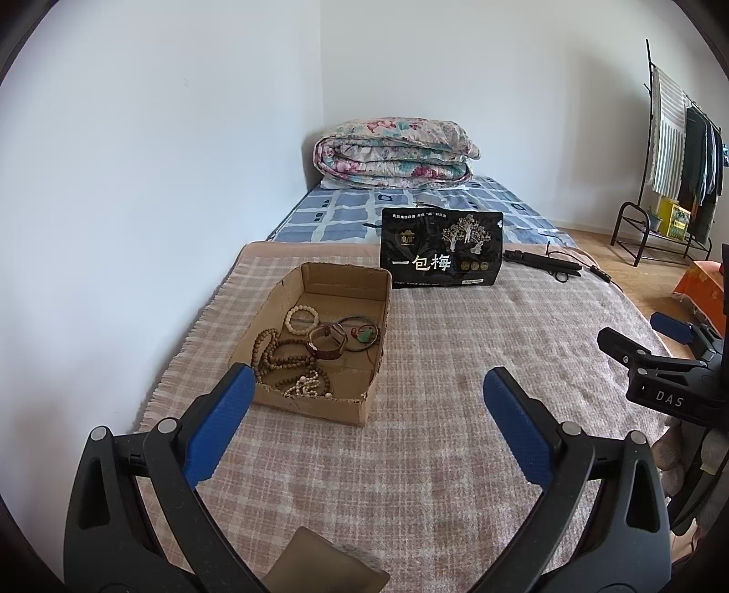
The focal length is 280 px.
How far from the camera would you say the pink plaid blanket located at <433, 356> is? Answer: ~39 centimetres.
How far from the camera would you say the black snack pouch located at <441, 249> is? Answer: ~50 centimetres.
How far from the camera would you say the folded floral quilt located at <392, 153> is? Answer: ~112 centimetres.
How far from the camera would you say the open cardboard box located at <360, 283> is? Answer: ~49 centimetres.
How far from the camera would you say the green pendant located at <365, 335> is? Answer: ~41 centimetres.
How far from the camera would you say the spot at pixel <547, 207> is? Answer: ~164 centimetres.
